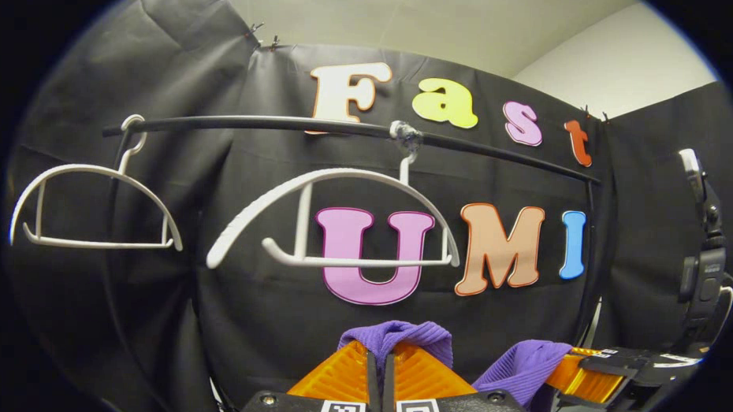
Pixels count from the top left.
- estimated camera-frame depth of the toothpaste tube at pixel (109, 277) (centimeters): Not found.
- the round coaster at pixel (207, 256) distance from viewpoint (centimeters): Not in view.
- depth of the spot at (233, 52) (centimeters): 60.4
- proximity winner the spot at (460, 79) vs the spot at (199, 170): spot at (199, 170)
